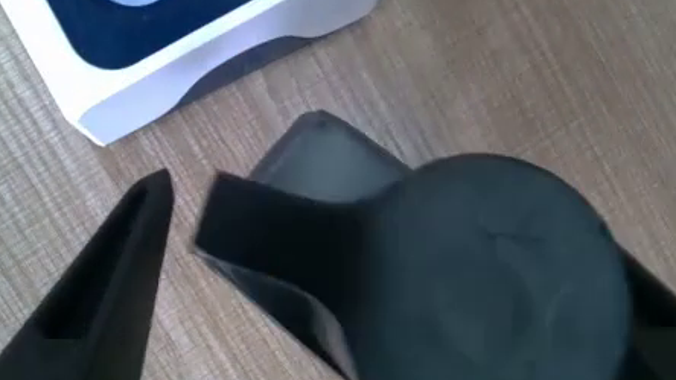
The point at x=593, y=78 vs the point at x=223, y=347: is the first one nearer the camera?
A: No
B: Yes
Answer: A: No
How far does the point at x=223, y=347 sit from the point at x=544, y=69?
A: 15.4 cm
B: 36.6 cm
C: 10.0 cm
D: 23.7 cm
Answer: A: 15.4 cm
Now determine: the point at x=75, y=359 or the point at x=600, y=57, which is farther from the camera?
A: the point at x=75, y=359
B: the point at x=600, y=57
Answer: B: the point at x=600, y=57
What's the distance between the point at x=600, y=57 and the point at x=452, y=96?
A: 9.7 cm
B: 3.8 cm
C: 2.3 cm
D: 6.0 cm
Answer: D: 6.0 cm
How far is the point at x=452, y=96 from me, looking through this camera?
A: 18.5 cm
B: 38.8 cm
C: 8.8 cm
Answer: A: 18.5 cm
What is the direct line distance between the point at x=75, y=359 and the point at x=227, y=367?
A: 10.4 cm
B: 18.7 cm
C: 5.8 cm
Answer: A: 10.4 cm
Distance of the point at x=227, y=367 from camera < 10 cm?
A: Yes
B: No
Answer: B: No
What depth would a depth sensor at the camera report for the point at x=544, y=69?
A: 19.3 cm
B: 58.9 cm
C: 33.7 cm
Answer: A: 19.3 cm
